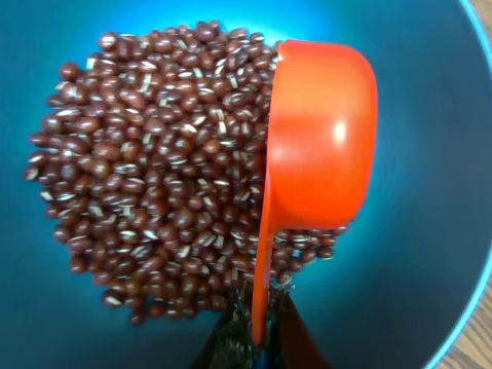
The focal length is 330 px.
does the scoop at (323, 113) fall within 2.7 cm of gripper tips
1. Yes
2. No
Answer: 2.
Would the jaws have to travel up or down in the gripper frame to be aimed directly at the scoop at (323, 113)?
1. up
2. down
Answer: 1.
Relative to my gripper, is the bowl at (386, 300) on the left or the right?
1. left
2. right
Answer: 2.
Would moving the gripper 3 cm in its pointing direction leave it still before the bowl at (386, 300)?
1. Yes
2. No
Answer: 2.
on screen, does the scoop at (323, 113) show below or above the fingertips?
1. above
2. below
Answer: 1.
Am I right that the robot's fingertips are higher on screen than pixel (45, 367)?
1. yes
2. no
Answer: 1.
